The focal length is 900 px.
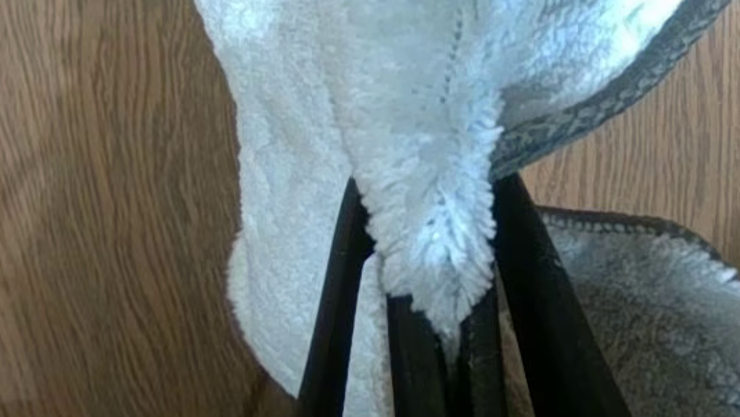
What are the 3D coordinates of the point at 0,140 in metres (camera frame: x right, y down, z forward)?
(-0.194, -0.036, 0.460)

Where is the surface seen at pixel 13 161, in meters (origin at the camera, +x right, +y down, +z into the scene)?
(-0.189, -0.026, 0.465)

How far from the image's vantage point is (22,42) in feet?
1.44

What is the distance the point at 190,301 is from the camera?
1.644 feet

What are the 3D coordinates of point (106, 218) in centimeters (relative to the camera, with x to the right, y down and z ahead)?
(-14.4, 0.4, 48.0)

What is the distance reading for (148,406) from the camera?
52.9cm

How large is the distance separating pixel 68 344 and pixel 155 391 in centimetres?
5.8

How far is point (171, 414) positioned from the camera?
53.2 cm

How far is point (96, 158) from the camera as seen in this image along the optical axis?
46.6 cm

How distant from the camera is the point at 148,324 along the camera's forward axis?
1.663 ft

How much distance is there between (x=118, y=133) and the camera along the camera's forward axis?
460 millimetres

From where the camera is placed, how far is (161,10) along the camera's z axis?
0.44 m

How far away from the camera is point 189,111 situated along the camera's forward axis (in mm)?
457

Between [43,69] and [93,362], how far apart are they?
0.571 feet
